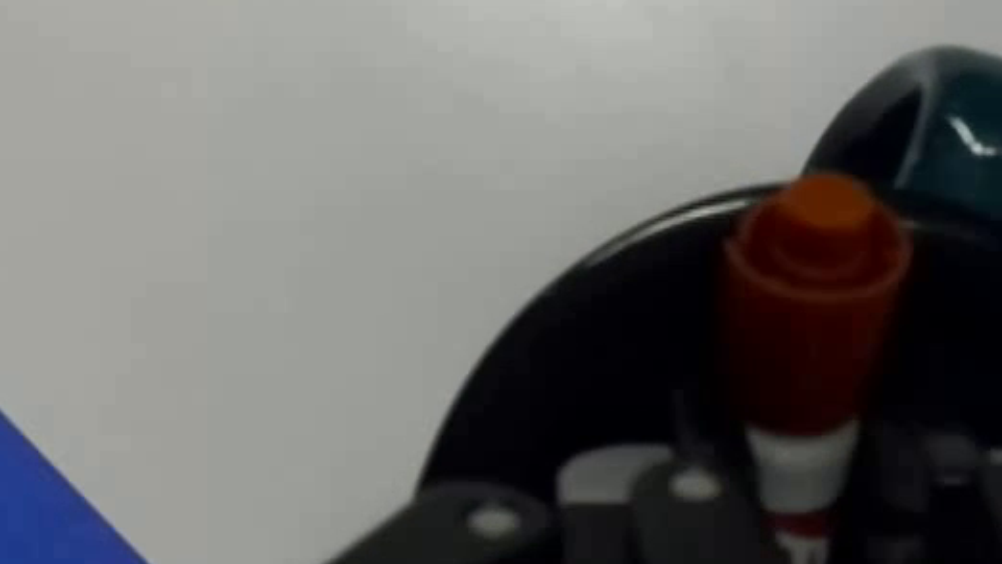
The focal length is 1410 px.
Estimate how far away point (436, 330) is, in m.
0.245
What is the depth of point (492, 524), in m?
0.118
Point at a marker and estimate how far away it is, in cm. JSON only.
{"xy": [816, 244], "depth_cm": 14.7}
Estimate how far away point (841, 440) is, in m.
0.158
